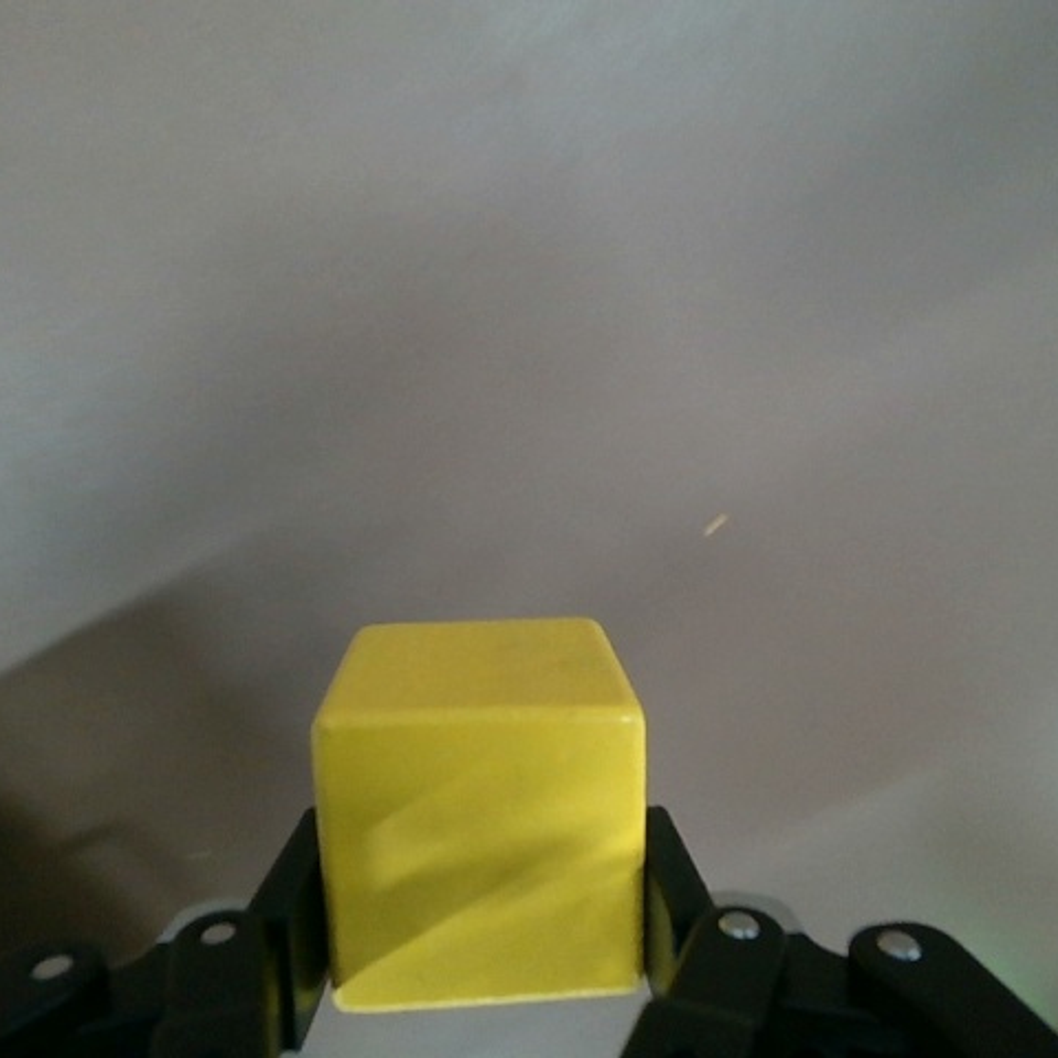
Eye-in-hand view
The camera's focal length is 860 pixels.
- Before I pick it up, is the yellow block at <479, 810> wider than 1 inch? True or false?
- True
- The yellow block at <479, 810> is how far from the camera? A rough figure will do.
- Maybe 12 centimetres.
